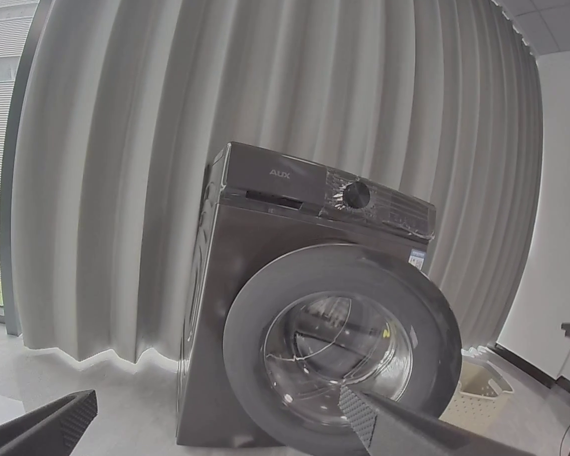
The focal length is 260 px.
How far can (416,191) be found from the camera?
4.151 ft

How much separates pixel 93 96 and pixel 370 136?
1.032 meters

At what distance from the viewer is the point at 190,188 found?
0.844m

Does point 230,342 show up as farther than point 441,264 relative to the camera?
No

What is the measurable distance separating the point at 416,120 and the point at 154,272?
4.448ft

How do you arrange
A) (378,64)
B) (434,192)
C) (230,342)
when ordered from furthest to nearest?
(434,192) → (378,64) → (230,342)

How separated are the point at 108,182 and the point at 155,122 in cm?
25.6

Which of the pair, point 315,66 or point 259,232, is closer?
point 259,232

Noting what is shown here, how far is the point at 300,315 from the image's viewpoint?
61.5 cm

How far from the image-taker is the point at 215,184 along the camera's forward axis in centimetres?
56.4

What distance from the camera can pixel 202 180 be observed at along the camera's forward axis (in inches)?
32.98

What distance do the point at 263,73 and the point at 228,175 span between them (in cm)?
63.7

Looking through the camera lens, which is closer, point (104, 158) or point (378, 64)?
point (104, 158)

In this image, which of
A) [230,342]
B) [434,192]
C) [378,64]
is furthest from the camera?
[434,192]

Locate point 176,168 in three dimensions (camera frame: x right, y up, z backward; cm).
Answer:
(-36.3, 21.3, -83.8)

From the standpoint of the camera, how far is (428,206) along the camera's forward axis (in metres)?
0.692

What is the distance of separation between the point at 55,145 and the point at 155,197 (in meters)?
0.397

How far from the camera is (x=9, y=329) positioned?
2.096ft

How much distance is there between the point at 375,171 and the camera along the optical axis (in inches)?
46.17

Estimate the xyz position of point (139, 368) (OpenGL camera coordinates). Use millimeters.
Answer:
(-565, -568, -833)

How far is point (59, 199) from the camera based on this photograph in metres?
0.655

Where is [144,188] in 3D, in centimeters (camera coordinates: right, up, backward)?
(-43.8, 13.8, -74.8)

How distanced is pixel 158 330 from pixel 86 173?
66.5 centimetres
